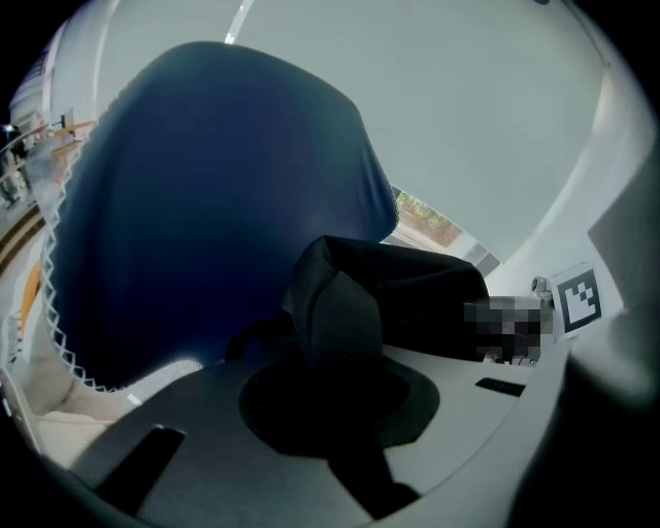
the camera and the spot at 382,162 less than 100 cm apart? yes
Out of the spot at 458,183 and the spot at 357,173, which one is the farther away? the spot at 458,183
Give me the depth of the spot at 360,166. Roughly is fine. 22 cm
Which is farther from the spot the photo was taken from, the spot at 438,156 or the spot at 382,195? the spot at 438,156
what is distance of the spot at 424,168 to the camera
Roughly is fine. 47 cm
